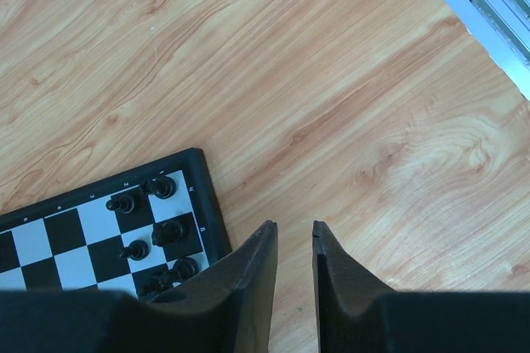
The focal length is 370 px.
**Question:** What forward advance puts the fingertips level with the board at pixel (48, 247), in cm? Answer in JSON.
**Answer:** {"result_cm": 6.8}

**Question:** need to line the fingers up with the board, which way, left or right? Answer in JSON.
**Answer:** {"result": "left"}

